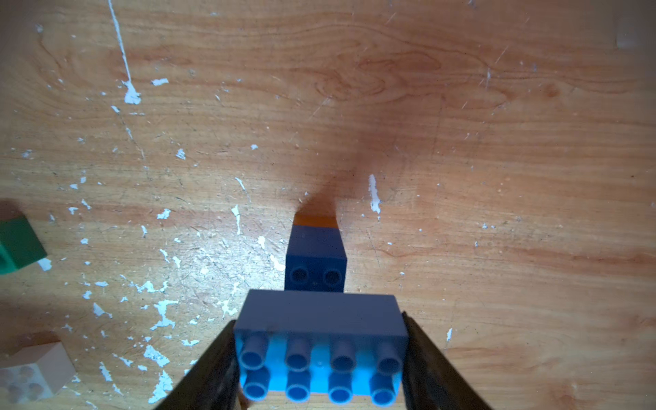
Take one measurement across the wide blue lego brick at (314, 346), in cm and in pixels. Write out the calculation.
Actual size ≈ 5.9 cm
Opposite edges: (235, 343), (405, 351)
Size in the image = √((405 - 235)² + (351 - 343)²) = 170 px
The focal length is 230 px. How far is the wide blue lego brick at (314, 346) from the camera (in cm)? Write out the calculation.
Distance = focal length · actual size / size in the image = 230 · 5.9 / 170 = 8.0 cm
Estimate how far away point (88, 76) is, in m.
0.145
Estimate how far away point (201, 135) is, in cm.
15.6
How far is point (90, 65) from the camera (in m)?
0.143
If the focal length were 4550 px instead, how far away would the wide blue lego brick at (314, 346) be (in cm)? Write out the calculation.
Distance = focal length · actual size / size in the image = 4550 · 5.9 / 170 = 157.9 cm
